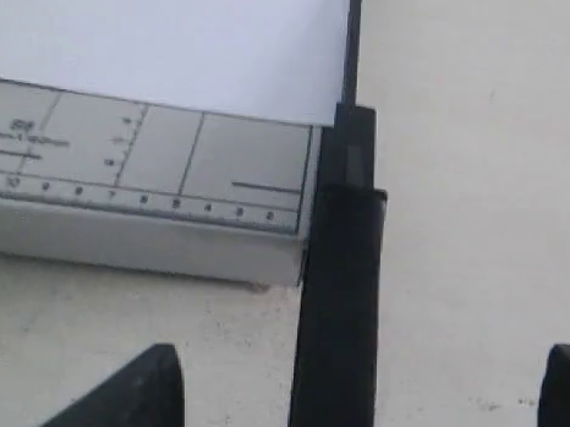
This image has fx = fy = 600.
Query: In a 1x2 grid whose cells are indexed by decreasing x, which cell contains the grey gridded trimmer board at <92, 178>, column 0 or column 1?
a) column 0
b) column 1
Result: b) column 1
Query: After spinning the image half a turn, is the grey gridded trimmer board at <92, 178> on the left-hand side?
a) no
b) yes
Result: a) no
